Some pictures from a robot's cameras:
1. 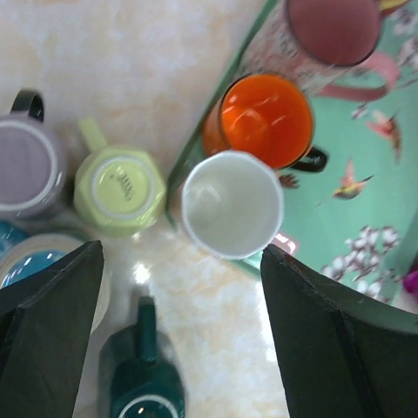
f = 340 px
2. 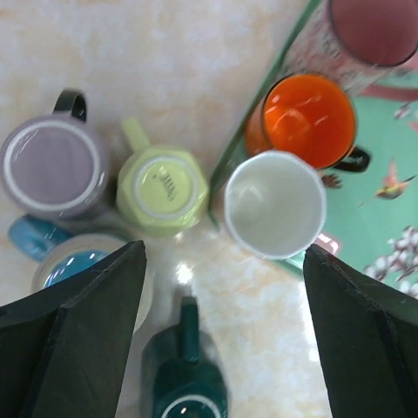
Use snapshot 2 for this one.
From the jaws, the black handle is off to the right as seen in the photo.
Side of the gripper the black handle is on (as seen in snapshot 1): right
